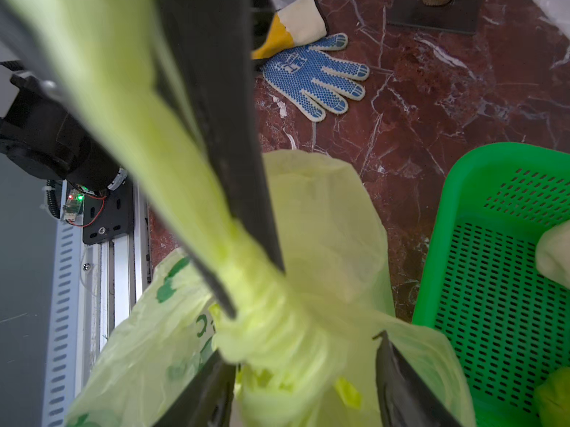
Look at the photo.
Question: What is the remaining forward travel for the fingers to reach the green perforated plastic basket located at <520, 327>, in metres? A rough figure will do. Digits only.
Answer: 0.13

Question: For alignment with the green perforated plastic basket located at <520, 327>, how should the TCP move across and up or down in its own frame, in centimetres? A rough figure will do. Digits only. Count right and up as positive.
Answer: (24, -14)

